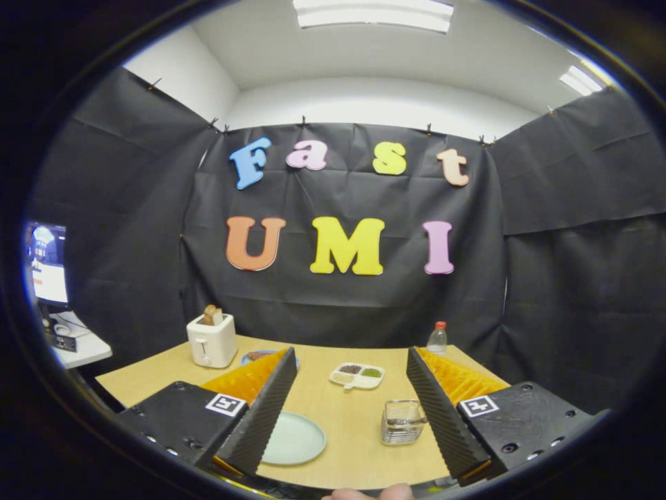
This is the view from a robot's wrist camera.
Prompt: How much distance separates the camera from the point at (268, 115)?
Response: 131.4 centimetres

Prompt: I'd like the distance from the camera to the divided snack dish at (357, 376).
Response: 58.9 centimetres

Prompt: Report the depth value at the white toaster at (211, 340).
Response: 53.3 centimetres

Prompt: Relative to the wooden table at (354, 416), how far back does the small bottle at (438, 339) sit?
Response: 18.1 centimetres

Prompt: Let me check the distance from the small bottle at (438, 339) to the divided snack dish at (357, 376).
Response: 28.2 centimetres

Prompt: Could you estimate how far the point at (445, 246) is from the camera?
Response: 106.2 centimetres

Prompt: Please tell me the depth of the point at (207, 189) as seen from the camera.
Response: 111.1 centimetres

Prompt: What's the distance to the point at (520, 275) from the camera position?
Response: 86.7 centimetres

